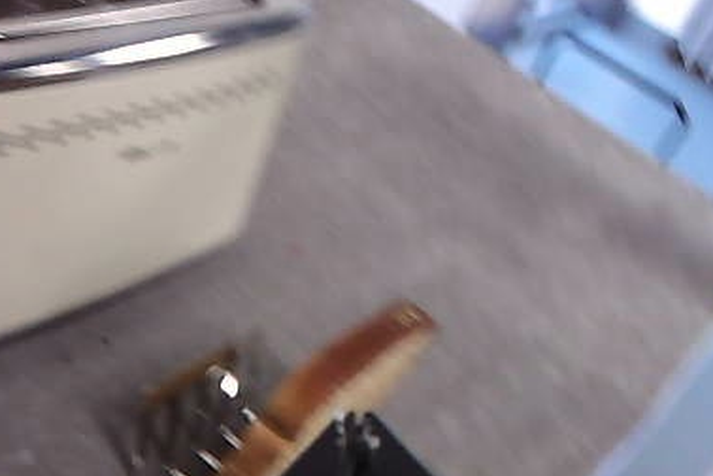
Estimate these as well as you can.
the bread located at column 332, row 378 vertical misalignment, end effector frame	down: 8 cm
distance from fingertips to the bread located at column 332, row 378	19 cm
